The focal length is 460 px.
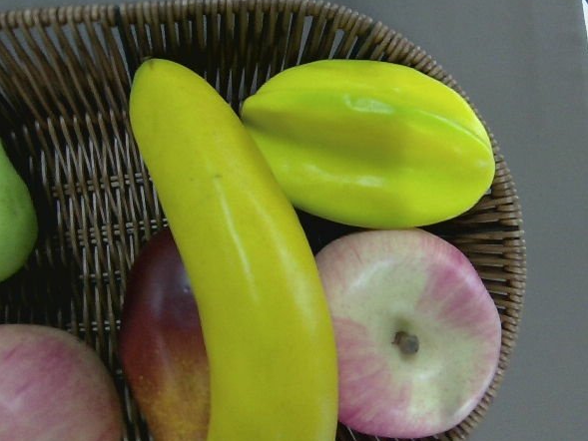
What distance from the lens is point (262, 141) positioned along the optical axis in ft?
0.55

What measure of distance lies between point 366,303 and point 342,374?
0.03 metres

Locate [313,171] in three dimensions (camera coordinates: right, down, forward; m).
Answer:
(0.007, -0.018, 0.164)

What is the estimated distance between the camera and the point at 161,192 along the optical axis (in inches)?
6.22

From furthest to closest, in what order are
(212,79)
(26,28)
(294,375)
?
(212,79), (26,28), (294,375)

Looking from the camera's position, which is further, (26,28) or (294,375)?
(26,28)

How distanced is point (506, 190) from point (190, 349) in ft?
0.48

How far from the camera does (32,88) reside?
0.20 m

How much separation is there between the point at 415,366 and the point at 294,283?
0.06 metres

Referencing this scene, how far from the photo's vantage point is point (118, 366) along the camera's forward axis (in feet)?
0.70

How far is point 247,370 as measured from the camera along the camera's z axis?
0.437 ft

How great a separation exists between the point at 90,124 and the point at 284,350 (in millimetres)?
146

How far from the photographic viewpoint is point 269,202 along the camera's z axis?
146 mm

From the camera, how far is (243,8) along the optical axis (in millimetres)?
184

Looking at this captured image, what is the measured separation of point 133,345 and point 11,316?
80mm

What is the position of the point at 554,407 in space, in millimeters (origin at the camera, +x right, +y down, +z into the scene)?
(145, 104, 259)

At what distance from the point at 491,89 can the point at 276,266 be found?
0.18 meters

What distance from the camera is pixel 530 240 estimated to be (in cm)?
25.5

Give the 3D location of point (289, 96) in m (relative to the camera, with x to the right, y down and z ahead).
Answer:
(-0.002, -0.045, 0.167)

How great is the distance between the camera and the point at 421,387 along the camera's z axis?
15.6cm

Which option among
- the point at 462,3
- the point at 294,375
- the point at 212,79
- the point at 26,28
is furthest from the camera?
the point at 462,3

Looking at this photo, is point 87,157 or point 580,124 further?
point 580,124

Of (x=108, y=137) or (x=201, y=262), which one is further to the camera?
(x=108, y=137)
